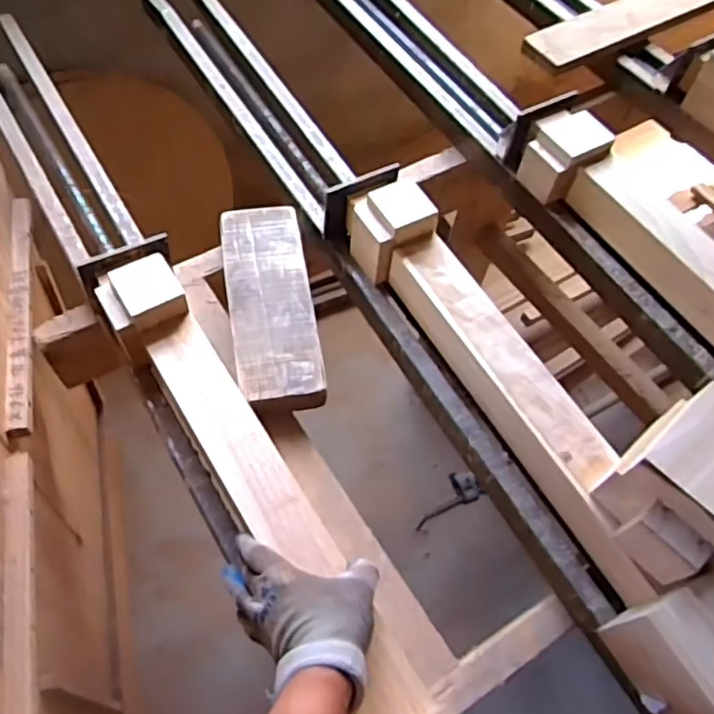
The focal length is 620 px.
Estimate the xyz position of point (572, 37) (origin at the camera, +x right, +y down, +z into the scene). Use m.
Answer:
(0.338, -0.502, 1.006)

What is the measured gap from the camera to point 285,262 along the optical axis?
82.7 centimetres

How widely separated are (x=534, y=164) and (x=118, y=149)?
0.94m

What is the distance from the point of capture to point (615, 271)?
0.84m

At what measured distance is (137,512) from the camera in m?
1.37

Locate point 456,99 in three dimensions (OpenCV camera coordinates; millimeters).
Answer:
(159, -411, 1013)

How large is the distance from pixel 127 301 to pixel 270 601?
355 millimetres

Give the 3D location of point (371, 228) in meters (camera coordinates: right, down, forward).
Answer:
(0.017, -0.156, 0.768)

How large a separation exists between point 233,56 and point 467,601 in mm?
1173

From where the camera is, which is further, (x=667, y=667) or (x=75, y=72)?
(x=75, y=72)

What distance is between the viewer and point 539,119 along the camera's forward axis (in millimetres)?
881

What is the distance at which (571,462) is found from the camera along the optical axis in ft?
2.10

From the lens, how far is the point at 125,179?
4.587 ft

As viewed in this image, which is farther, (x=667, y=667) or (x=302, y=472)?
(x=302, y=472)

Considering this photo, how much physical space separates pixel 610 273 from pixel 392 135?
3.349 feet

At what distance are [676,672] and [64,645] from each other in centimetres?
72.2

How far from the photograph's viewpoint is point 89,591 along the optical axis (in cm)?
102.1

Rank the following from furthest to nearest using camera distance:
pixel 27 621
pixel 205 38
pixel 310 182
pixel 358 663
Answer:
pixel 205 38 > pixel 310 182 > pixel 27 621 > pixel 358 663

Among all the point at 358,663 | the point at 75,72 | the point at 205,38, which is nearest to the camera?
the point at 358,663

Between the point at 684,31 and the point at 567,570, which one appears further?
the point at 684,31

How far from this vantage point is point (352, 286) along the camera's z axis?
2.794ft

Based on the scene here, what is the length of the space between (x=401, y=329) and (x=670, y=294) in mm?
347

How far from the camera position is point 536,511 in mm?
675
